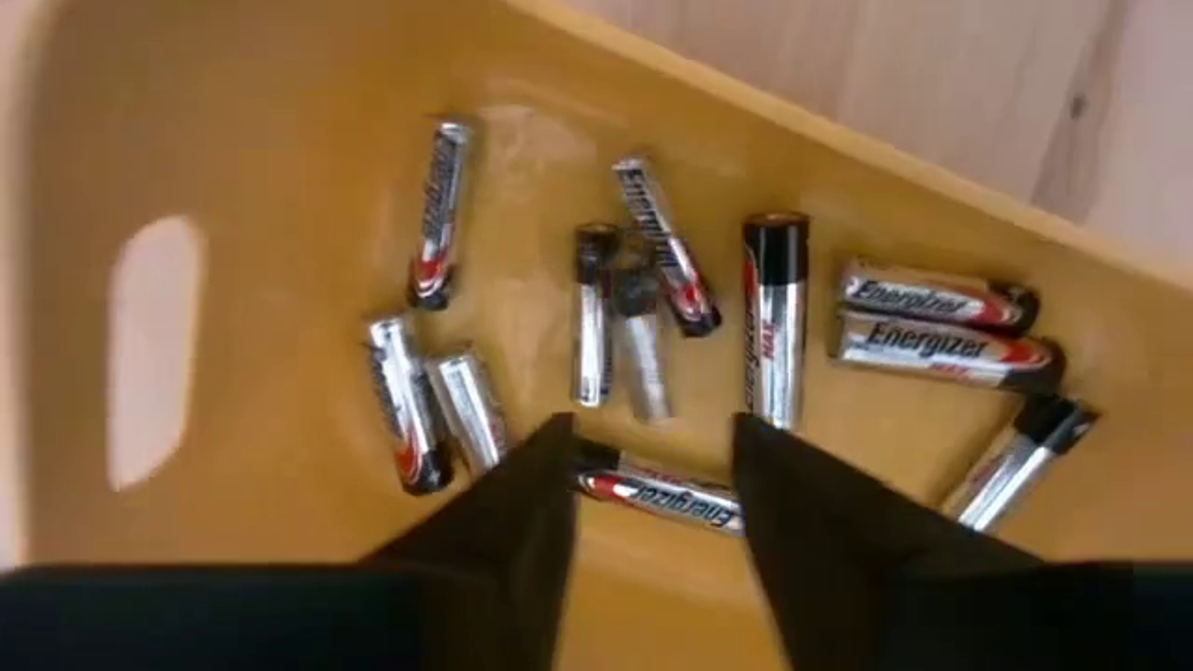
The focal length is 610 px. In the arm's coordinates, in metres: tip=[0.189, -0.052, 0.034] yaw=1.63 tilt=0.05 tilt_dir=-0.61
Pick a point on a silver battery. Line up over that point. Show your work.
Silver battery: pixel (1054, 420)
Where the gripper would land: (650, 371)
Gap right in the picture ≈ 0.091 m
Gap up in the picture ≈ -0.008 m
Picture right, in the arm's axes = (cos(yaw), sin(yaw)) = (cos(1.63), sin(1.63)) = (-0.059, 0.998)
Picture up, in the arm's axes = (-sin(yaw), cos(yaw)) = (-0.998, -0.059)
Move = gap right · picture right + gap up · picture up = 0.091 · (-0.059, 0.998) + (-0.008) · (-0.998, -0.059) = (0.003, 0.091) m
Goal = tip + move = (0.189, -0.052) + (0.003, 0.091) = (0.192, 0.039) m
Distance to move = √(0.003² + 0.091²) = 0.091 m
Lined up before the move (within 0.02 m)? 0.091 ≥ 0.02, so no
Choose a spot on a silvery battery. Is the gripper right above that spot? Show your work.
Silvery battery: pixel (461, 384)
Where the gripper would land: (650, 371)
Gap right in the picture ≈ -0.044 m
Gap up in the picture ≈ -0.002 m
Picture right, in the arm's axes = (cos(yaw), sin(yaw)) = (cos(1.63), sin(1.63)) = (-0.059, 0.998)
Picture up, in the arm's axes = (-sin(yaw), cos(yaw)) = (-0.998, -0.059)
Move = gap right · picture right + gap up · picture up = -0.044 · (-0.059, 0.998) + (-0.002) · (-0.998, -0.059) = (0.005, -0.044) m
Goal = tip + move = (0.189, -0.052) + (0.005, -0.044) = (0.194, -0.096) m
Distance to move = √(0.005² + (-0.044)²) = 0.044 m
Lined up (within 0.02 m)? 0.044 ≥ 0.02, so no
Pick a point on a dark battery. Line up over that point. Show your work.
Dark battery: pixel (772, 232)
Where the gripper would land: (650, 371)
Gap right in the picture ≈ 0.023 m
Gap up in the picture ≈ 0.034 m
Picture right, in the arm's axes = (cos(yaw), sin(yaw)) = (cos(1.63), sin(1.63)) = (-0.059, 0.998)
Picture up, in the arm's axes = (-sin(yaw), cos(yaw)) = (-0.998, -0.059)
Move = gap right · picture right + gap up · picture up = 0.023 · (-0.059, 0.998) + 0.034 · (-0.998, -0.059) = (-0.035, 0.021) m
Goal = tip + move = (0.189, -0.052) + (-0.035, 0.021) = (0.154, -0.031) m
Distance to move = √((-0.035)² + 0.021²) = 0.041 m
Lined up before the move (within 0.02 m)? 0.041 ≥ 0.02, so no
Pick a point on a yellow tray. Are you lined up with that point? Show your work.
Yellow tray: pixel (217, 120)
Where the gripper would land: (650, 371)
Gap right in the picture ≈ -0.069 m
Gap up in the picture ≈ 0.057 m
Picture right, in the arm's axes = (cos(yaw), sin(yaw)) = (cos(1.63), sin(1.63)) = (-0.059, 0.998)
Picture up, in the arm's axes = (-sin(yaw), cos(yaw)) = (-0.998, -0.059)
Move = gap right · picture right + gap up · picture up = -0.069 · (-0.059, 0.998) + 0.057 · (-0.998, -0.059) = (-0.053, -0.072) m
Goal = tip + move = (0.189, -0.052) + (-0.053, -0.072) = (0.136, -0.124) m
Distance to move = √((-0.053)² + (-0.072)²) = 0.089 m
Lined up (within 0.02 m)? 0.089 ≥ 0.02, so no
